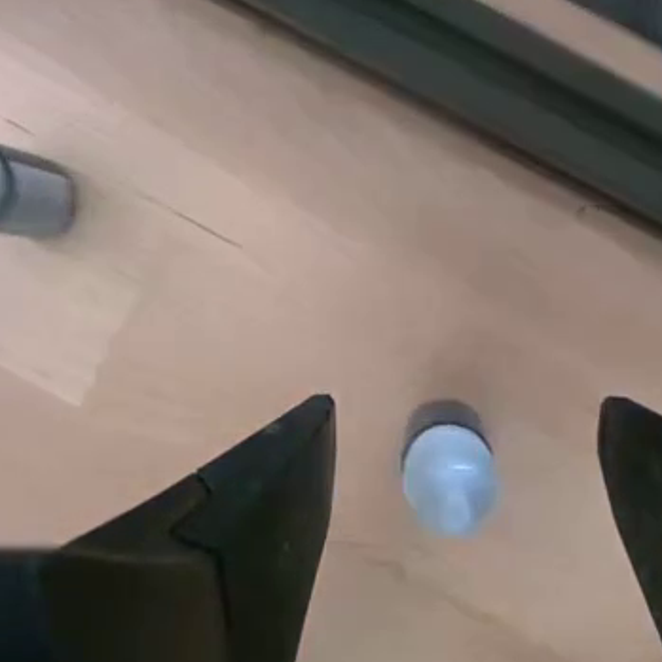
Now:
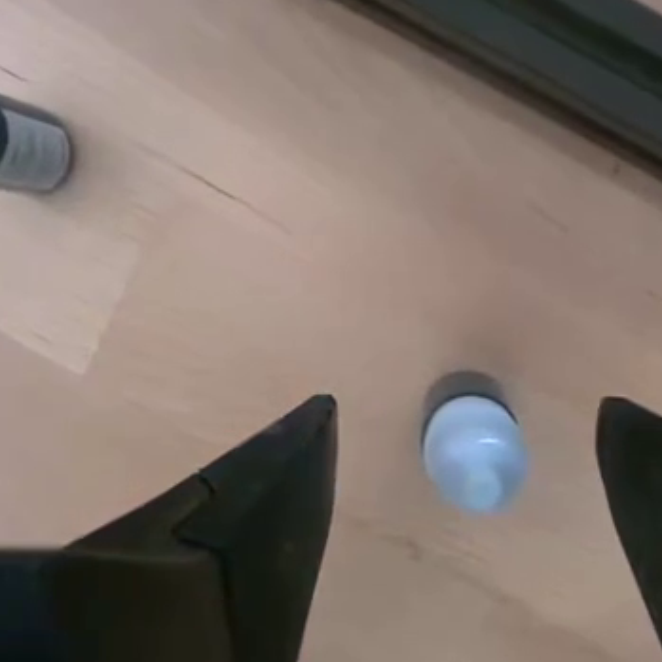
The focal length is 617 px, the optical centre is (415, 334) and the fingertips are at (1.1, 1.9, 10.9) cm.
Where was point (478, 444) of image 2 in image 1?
[453, 471]
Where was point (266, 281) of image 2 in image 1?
[254, 316]
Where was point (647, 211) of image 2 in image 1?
[614, 250]
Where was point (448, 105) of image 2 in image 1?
[429, 155]
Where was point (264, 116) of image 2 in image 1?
[255, 165]
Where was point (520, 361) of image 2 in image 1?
[496, 391]
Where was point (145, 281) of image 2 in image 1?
[140, 318]
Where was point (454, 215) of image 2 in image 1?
[432, 254]
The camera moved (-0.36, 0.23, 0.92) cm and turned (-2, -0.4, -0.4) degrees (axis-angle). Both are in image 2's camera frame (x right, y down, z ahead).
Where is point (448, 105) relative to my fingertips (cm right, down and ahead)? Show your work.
In image 1: (429, 155)
Lens distortion: small
With the camera's turn undone = (429, 155) rotated by (2, 0.4, 0.4) degrees = (435, 131)
Disparity in y = 131 − 105 = 26 px
Pixels from centre = 131 − 334 = -203 px
Depth = (focal length × move down − pixels from centre × move ahead) / disparity = (617 × 0.23 − (-203) × 0.92) / 26 = (141.91 − (-186.76)) / 26 = 328.67 / 26 = 12.6 cm
Right of the camera = (x − centre x) × depth / focal length = (448 − 415) × 12.6 / 617 = 0.7 cm
Down from the camera = (y − centre y) × depth / focal length = (105 − 334) × 12.6 / 617 = -4.7 cm
Offset = (right, down, depth) − fingertips = (0.7, -4.7, 12.6) − (1.1, 1.9, 10.9) = (-0.4, -6.6, 1.7) cm
If I closed now, would that point be between the fingertips? no
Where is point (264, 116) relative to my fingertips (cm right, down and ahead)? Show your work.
In image 1: (255, 165)
Lens distortion: small
With the camera's turn undone = (255, 165) rotated by (2, 0.4, 0.4) degrees = (259, 141)
Disparity in y = 141 − 116 = 25 px
Pixels from centre = 141 − 334 = -193 px
Depth = (focal length × move down − pixels from centre × move ahead) / disparity = (617 × 0.23 − (-193) × 0.92) / 25 = (141.91 − (-177.56)) / 25 = 319.47 / 25 = 12.8 cm
Right of the camera = (x − centre x) × depth / focal length = (264 − 415) × 12.8 / 617 = -3.1 cm
Down from the camera = (y − centre y) × depth / focal length = (116 − 334) × 12.8 / 617 = -4.5 cm
Offset = (right, down, depth) − fingertips = (-3.1, -4.5, 12.8) − (1.1, 1.9, 10.9) = (-4.2, -6.4, 1.9) cm
If I closed now, would that point be between the fingertips? no
